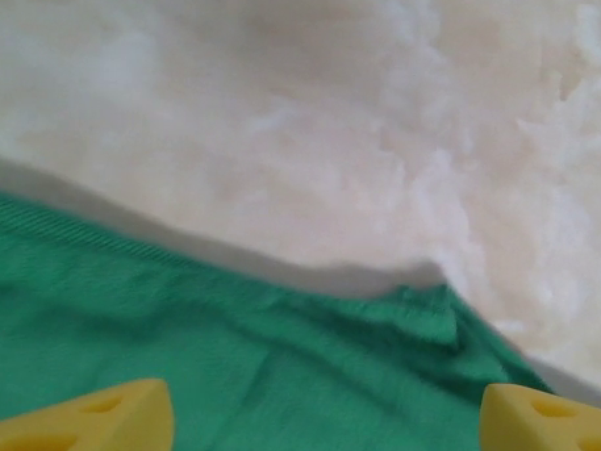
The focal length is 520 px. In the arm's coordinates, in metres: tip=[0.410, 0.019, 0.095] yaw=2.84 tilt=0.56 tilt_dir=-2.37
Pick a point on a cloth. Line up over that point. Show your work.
Cloth: pixel (240, 399)
Where the gripper would land: (256, 329)
Offset right in the image ≈ -0.006 m
Offset up in the image ≈ -0.022 m
Image right, in the arm's axes = (cos(yaw), sin(yaw)) = (cos(2.84), sin(2.84)) = (-0.955, 0.297)
Image up, in the arm's axes = (-sin(yaw), cos(yaw)) = (-0.297, -0.955)
Move = offset right × image right + offset up × image up = -0.006 × (-0.955, 0.297) + (-0.022) × (-0.297, -0.955) = (0.012, 0.019) m
New position = tip + move = (0.410, 0.019) + (0.012, 0.019) = (0.422, 0.038) m
Distance to move = √(0.012² + 0.019²) = 0.022 m
Lined up before moving (within 0.02 m)? 0.022 ≥ 0.02, so no
